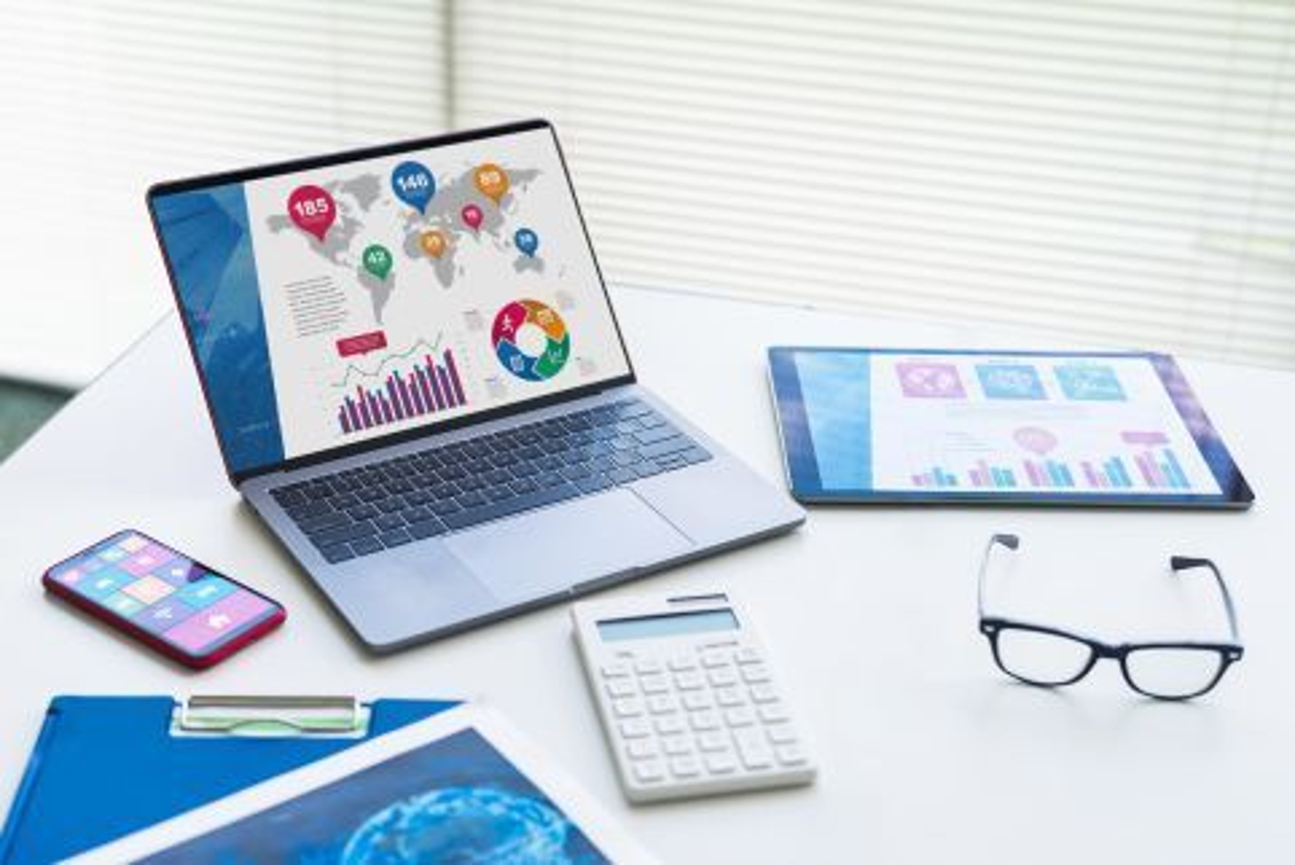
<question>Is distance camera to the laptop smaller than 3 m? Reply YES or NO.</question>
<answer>YES</answer>
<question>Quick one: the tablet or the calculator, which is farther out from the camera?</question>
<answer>As for the calculator and the tablet, the farther away is the tablet.</answer>
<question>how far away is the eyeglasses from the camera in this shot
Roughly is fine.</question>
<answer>Seen from the camera, the eyeglasses lie at a depth of 1.4 m.</answer>
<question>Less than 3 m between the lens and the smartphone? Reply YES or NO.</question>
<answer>YES</answer>
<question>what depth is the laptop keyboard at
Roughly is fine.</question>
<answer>The laptop keyboard lies at roughly 1.5 m from the camera.</answer>
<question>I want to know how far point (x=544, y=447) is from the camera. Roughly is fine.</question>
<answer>The camera's distance to point (x=544, y=447) comes out to 1.5 m.</answer>
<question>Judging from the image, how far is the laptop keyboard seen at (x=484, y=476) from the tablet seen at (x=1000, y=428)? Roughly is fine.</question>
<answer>From the laptop keyboard seen at (x=484, y=476) to the tablet seen at (x=1000, y=428) it is 0.3 m.</answer>
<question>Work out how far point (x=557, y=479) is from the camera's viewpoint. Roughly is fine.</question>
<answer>The image puts point (x=557, y=479) at a depth of 1.5 m.</answer>
